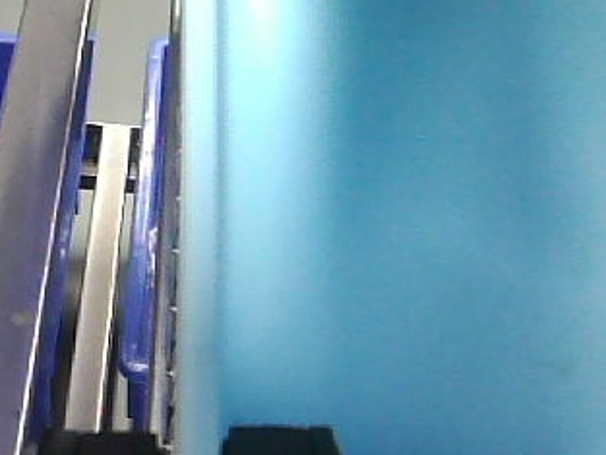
Say the depth of the pale sky-blue bin at (508, 281). Use millimetres. Answer in a sentence.
The distance between the lens and the pale sky-blue bin at (508, 281) is 218 mm.
Looking at this photo, is the surface at (531, 4) or the surface at (28, 219) farther from where the picture was taken? Answer in a sentence.
Measured from the camera, the farther of the surface at (531, 4) and the surface at (28, 219) is the surface at (28, 219).
Please give distance of the pale sky-blue bin at (508, 281) from the surface at (593, 136). Use millimetres. Answer in a sentence.
The pale sky-blue bin at (508, 281) and the surface at (593, 136) sit about 38 mm from each other.
Is the surface at (428, 219) nearer the camera than the surface at (239, 444) is? (Y/N)
N
what's the real distance the surface at (428, 219) to the surface at (28, 219)
Use millimetres. Reply in plain English.
Straight-line distance, the surface at (428, 219) to the surface at (28, 219): 268 mm.
I need the actual distance from the surface at (531, 4) to the surface at (378, 308), not the on-screen one. Use millimetres. Answer in a sentence.
Measured in 3D, the distance from the surface at (531, 4) to the surface at (378, 308) is 84 mm.
Find the depth of the surface at (593, 136). Use millimetres. Answer in a sentence.
The surface at (593, 136) has a depth from the camera of 223 mm.
What distance separates the surface at (378, 308) from the camera, in millimetres? Answer in a sentence.
The camera's distance to the surface at (378, 308) comes out to 216 mm.
